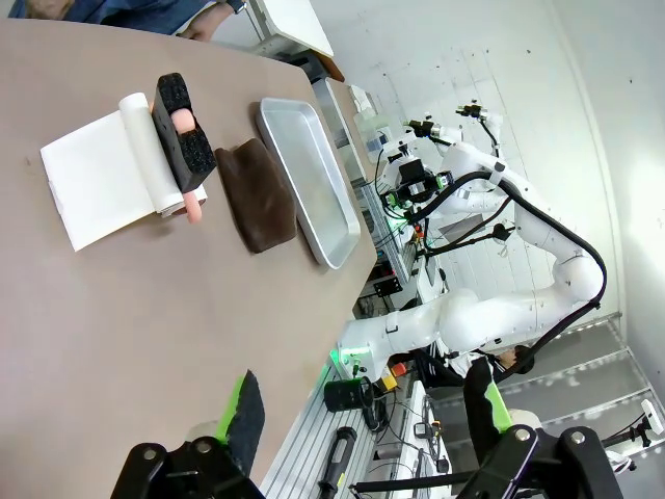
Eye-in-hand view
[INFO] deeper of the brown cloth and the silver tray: silver tray
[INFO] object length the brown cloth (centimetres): 16
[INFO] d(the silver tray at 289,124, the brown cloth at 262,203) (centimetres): 31
